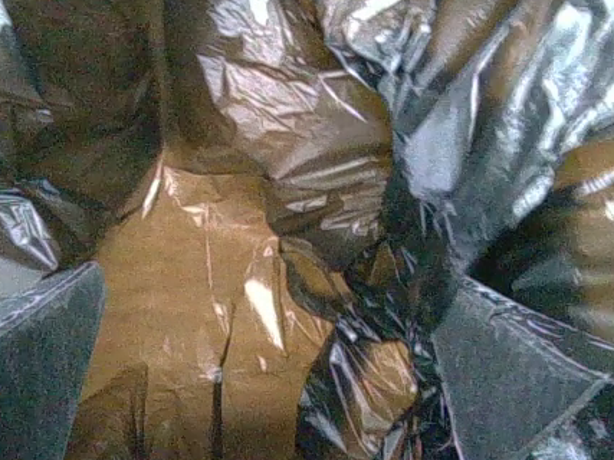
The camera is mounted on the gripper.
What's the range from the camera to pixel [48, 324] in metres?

0.110 meters

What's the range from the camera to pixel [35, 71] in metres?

0.142 meters

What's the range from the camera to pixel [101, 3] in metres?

0.151 meters

